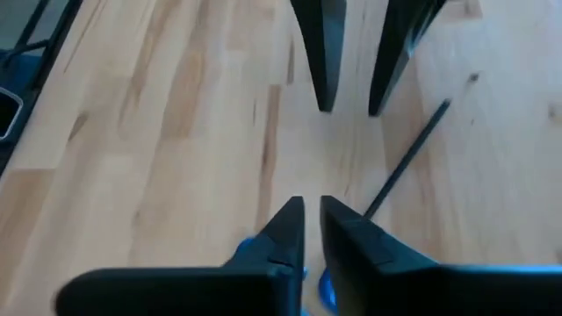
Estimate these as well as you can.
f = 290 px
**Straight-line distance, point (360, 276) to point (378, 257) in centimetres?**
0.7

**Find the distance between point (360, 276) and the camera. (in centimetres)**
6.4

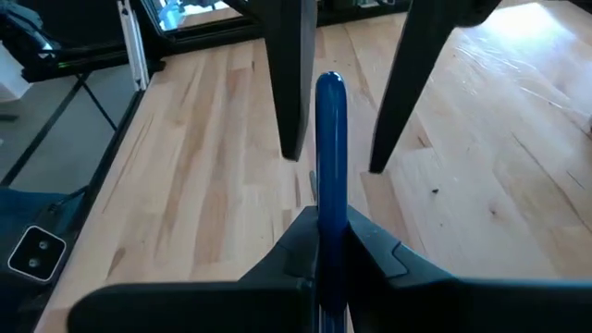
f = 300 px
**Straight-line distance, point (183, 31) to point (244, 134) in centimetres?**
34.7

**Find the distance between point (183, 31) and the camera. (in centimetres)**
60.1

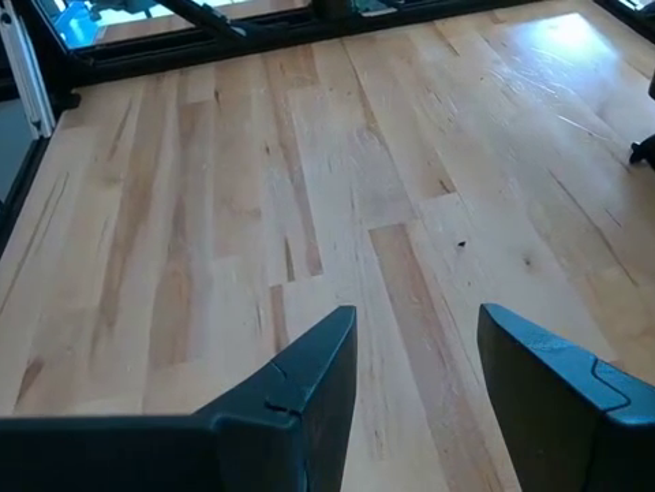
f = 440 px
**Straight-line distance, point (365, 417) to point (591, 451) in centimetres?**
23.0

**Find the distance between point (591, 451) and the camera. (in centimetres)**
5.6

